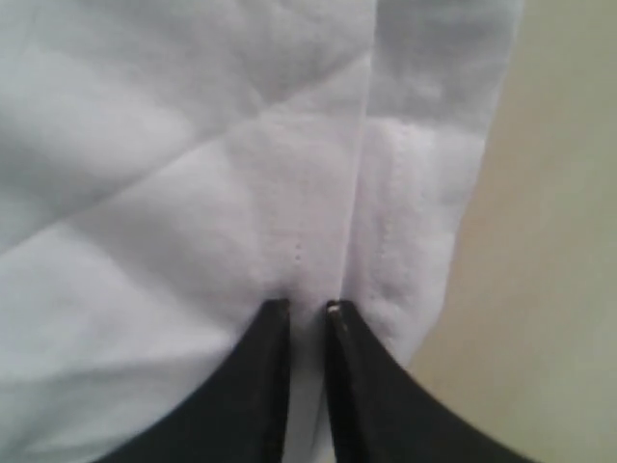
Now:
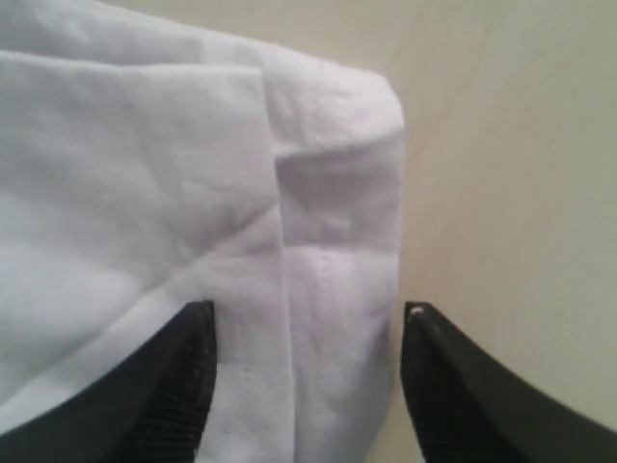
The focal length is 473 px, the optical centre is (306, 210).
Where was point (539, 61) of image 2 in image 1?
out of view
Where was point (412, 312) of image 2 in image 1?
on the gripper
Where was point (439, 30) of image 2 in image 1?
out of view
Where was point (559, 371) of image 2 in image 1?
out of view
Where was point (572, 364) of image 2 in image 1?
out of view
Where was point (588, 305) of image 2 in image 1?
out of view
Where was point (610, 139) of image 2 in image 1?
out of view
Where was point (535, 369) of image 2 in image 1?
out of view
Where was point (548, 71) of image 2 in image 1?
out of view
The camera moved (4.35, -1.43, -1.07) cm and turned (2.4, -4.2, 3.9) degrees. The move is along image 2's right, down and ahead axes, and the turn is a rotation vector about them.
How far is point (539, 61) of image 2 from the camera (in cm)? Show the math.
Match in image 1: out of view, so can't triangulate
Estimated depth ~ 11.6 cm
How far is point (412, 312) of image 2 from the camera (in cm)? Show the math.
Match in image 1: it moves with the camera, so can't triangulate
Estimated depth ~ 11.0 cm
